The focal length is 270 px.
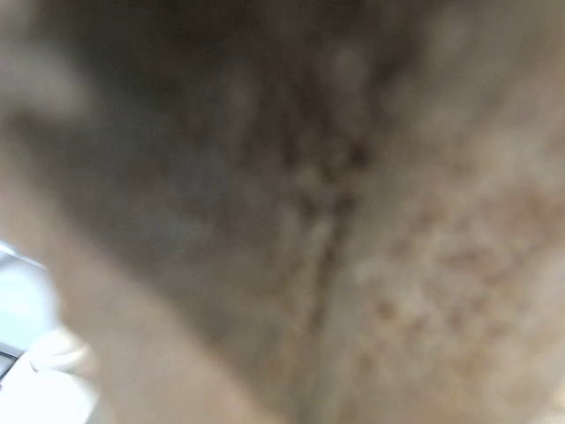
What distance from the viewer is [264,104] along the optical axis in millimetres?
32

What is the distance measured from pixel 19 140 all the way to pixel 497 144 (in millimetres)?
71

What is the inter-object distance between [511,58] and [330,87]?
29 millimetres

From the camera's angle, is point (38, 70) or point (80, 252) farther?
point (80, 252)

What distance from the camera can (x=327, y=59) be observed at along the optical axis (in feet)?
0.143

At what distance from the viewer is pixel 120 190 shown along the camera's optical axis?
0.034 meters

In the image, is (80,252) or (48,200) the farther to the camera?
(80,252)

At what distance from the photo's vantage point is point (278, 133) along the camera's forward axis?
0.111 ft

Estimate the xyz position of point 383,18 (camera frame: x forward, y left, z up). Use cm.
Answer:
(4.1, -1.4, 3.1)

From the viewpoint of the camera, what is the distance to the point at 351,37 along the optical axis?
0.138ft

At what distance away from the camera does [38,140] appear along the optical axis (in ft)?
0.103

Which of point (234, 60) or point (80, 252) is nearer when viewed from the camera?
point (234, 60)

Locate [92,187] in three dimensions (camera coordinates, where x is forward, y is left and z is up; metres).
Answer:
(0.034, 0.025, 0.005)

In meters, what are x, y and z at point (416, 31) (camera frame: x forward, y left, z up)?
(0.042, -0.019, 0.030)

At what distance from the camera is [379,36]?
0.042 m

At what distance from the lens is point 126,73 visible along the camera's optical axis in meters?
0.030

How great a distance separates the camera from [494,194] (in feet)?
0.167

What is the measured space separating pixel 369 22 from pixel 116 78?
36mm

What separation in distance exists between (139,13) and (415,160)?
4.7cm
